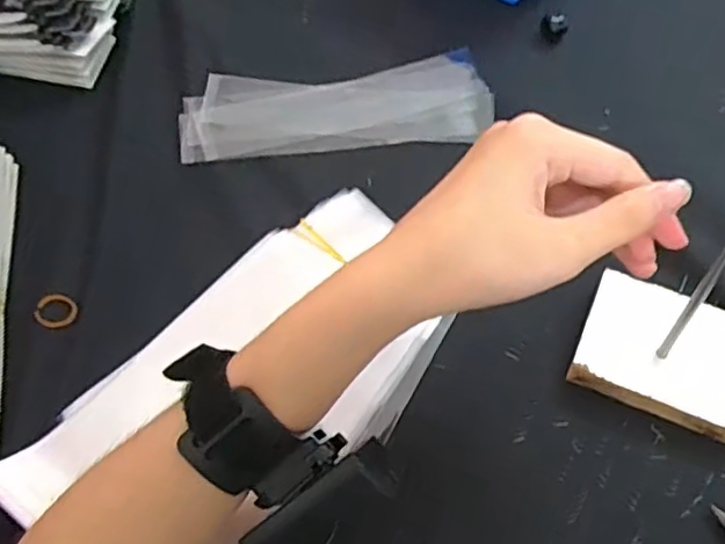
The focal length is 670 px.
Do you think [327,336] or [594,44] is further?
[594,44]

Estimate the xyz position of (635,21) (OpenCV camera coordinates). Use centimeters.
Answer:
(20.2, -17.9, 50.3)

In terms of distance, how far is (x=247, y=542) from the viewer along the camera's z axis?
0.941ft

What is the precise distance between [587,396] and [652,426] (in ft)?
0.13

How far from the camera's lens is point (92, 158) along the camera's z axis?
0.46 m

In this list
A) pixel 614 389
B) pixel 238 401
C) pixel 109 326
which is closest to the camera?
pixel 238 401

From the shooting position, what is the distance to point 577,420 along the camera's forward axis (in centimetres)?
35.2

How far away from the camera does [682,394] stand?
340mm

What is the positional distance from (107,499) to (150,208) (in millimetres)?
200

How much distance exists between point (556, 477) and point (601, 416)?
0.145 feet

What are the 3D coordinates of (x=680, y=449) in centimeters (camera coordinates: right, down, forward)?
(17.5, 9.8, 33.9)

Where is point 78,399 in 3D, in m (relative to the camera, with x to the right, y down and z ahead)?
(-0.149, 0.071, 0.373)

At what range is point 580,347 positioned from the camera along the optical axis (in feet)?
1.17

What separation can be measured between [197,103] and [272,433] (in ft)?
0.94

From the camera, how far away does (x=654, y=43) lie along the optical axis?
1.609ft

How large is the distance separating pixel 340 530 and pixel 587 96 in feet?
1.10

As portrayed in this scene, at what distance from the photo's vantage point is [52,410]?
37.0 centimetres

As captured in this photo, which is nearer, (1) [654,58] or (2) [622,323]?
(2) [622,323]

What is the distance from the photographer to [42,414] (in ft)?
1.21

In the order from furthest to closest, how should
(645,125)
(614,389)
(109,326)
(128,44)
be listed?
(128,44), (645,125), (109,326), (614,389)

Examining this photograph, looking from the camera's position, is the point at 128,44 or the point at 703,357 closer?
the point at 703,357

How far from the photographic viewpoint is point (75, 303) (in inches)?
16.29

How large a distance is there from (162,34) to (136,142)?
0.10m
